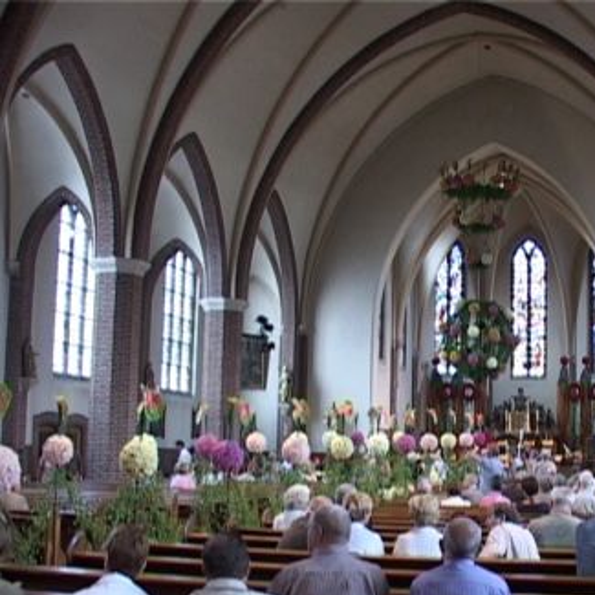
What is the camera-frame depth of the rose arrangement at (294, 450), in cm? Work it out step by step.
Edge pixels: (296, 431), (296, 466)
Physical size across the line of sight: about 30.8 cm
Size in the image = 466 - 431 = 35 px
Focal length: about 1100 px
Distance = focal length * physical size / size in the image = 1100 * 30.8 / 35 = 968.0 cm
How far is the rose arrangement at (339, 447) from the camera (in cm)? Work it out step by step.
Edge pixels: (341, 434), (341, 460)
Physical size across the line of sight: about 26.5 cm
Size in the image = 460 - 434 = 26 px
Distance = focal length * physical size / size in the image = 1100 * 26.5 / 26 = 1121.2 cm
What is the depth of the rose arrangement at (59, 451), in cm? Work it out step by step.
Edge pixels: (57, 433), (57, 468)
Physical size across the line of sight: about 22.4 cm
Size in the image = 468 - 433 = 35 px
Distance = focal length * physical size / size in the image = 1100 * 22.4 / 35 = 704.0 cm
